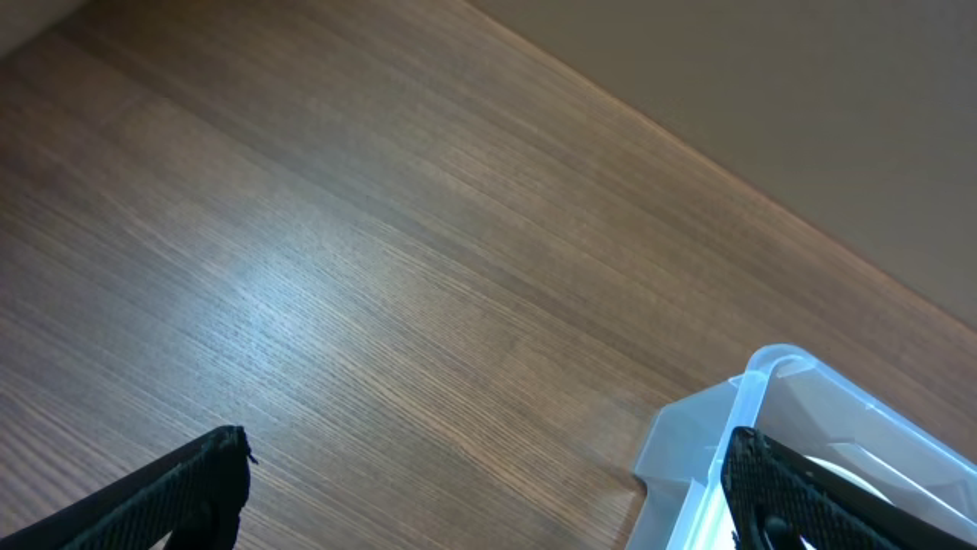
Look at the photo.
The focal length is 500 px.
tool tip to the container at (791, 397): 11.1 inches
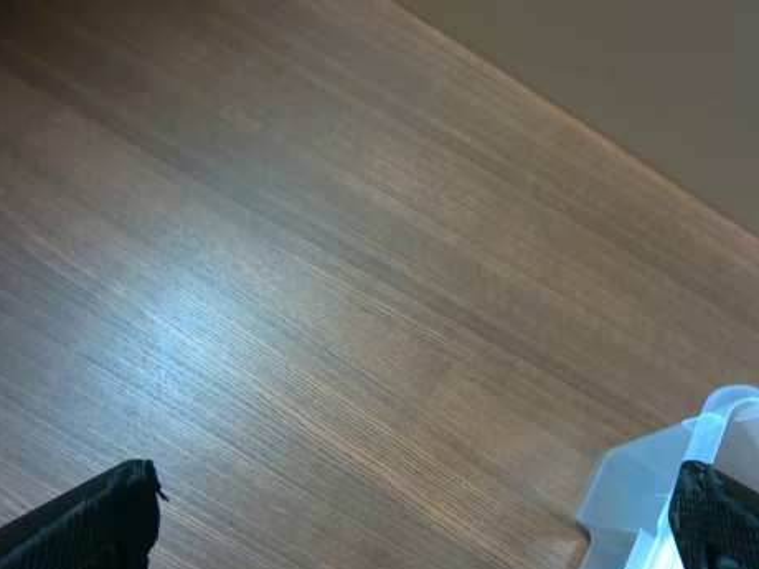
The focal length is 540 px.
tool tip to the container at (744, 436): 11.3 inches
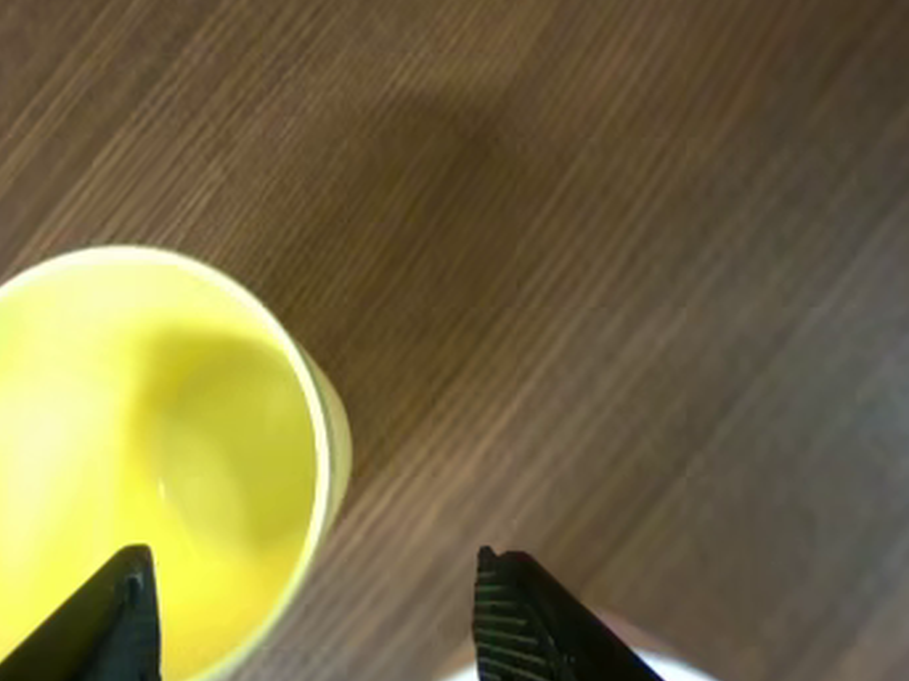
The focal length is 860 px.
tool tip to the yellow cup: 5.1 inches
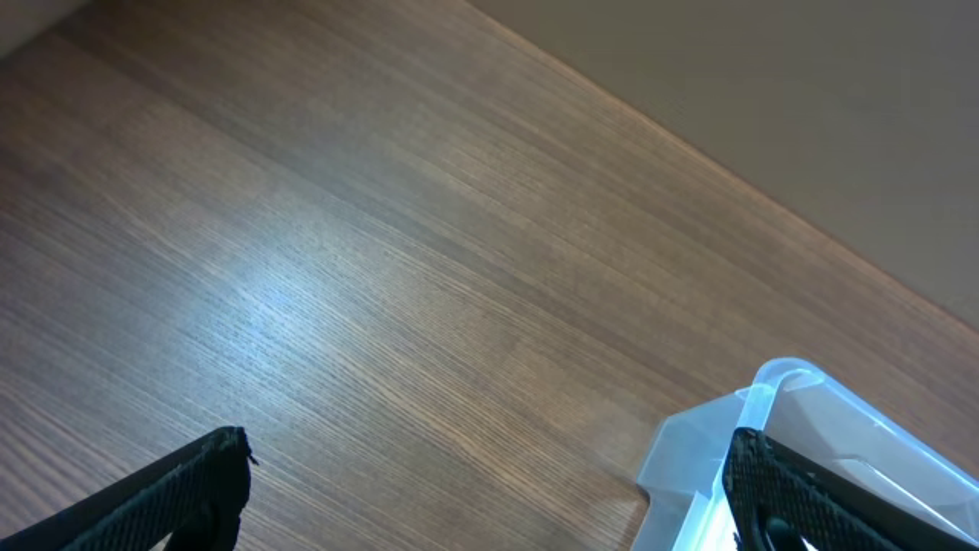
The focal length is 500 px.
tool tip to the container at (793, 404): 11.3 inches
